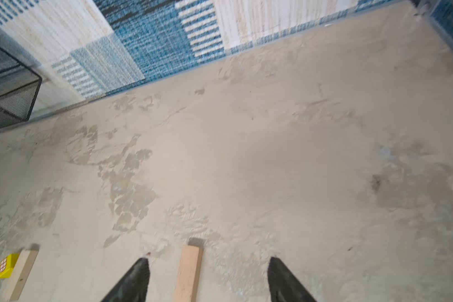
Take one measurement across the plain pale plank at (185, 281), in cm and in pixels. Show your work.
Actual span ~ 2.8 cm
Opposite edges: (176, 280), (197, 284)
Apparent span = sqrt((197 - 176)**2 + (284 - 280)**2) = 21 px
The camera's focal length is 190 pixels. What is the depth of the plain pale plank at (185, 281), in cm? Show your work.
Depth = focal length * actual span / apparent span = 190 * 2.8 / 21 = 25.3 cm
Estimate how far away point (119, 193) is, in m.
0.347
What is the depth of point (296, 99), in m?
0.307
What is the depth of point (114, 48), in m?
0.422
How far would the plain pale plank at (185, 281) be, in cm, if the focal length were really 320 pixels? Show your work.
Depth = focal length * actual span / apparent span = 320 * 2.8 / 21 = 42.7 cm
